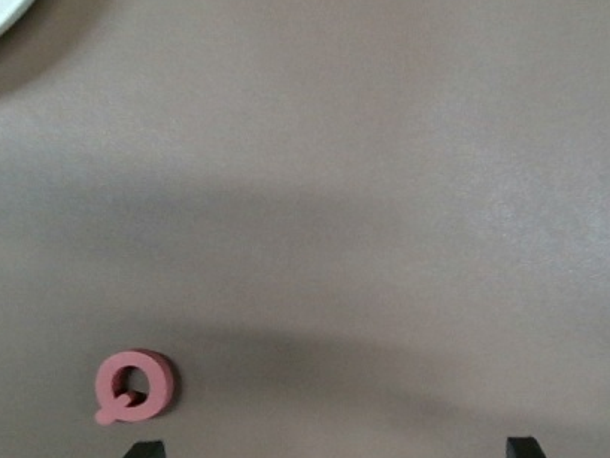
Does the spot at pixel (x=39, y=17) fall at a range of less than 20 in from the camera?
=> yes
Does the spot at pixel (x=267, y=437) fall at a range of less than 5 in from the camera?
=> no
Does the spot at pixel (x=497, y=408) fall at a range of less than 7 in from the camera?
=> no
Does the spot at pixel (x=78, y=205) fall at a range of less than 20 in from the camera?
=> yes
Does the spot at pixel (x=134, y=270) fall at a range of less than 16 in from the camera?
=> yes
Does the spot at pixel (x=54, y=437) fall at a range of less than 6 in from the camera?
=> no
